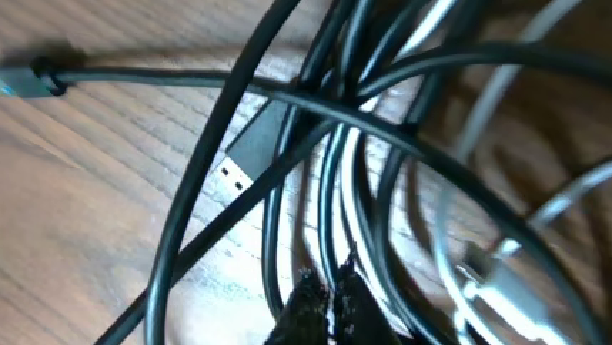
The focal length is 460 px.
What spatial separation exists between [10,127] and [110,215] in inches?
1.95

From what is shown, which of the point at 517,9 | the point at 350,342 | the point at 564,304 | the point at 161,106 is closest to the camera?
the point at 350,342

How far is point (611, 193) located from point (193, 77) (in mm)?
116

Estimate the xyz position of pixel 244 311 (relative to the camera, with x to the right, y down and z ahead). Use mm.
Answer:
(-22, 49, 166)

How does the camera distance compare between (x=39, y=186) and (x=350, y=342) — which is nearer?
(x=350, y=342)

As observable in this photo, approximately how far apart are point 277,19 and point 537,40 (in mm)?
62

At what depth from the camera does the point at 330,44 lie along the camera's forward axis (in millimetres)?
114

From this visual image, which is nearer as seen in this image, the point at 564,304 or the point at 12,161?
the point at 564,304

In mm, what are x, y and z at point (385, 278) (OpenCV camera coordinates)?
(23, 30, 132)

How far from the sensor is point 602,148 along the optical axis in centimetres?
11.0

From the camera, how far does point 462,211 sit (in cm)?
12.7

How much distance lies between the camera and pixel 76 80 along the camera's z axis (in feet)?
0.492

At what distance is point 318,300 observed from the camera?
8.9 cm

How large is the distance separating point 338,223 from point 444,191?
32 millimetres

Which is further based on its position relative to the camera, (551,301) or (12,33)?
(12,33)

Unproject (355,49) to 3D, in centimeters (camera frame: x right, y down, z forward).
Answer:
(1.2, -3.0, 11.2)

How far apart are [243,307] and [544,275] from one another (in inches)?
3.84

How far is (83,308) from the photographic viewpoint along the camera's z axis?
7.64 inches

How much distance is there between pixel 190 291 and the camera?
0.171m

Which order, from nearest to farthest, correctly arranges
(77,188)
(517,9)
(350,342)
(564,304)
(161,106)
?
(350,342) < (517,9) < (564,304) < (161,106) < (77,188)

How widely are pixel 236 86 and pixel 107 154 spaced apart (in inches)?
2.88

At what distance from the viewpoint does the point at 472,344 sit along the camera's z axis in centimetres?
13.6

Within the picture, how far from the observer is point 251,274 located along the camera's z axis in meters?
0.159
